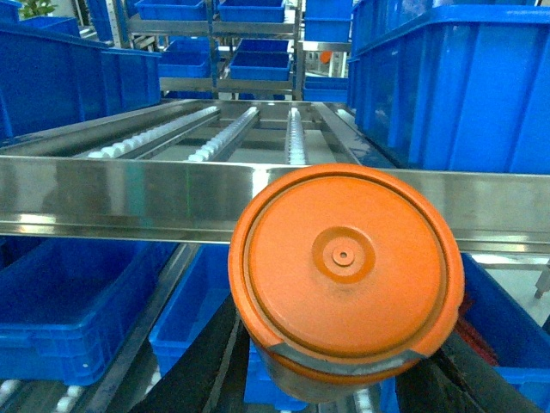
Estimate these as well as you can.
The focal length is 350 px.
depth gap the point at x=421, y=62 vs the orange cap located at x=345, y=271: 30 cm
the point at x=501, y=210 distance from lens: 36 cm
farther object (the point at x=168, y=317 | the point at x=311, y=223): the point at x=168, y=317
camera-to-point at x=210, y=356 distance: 7 cm
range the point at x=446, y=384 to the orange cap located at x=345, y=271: 4 cm
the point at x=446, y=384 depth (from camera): 7 cm
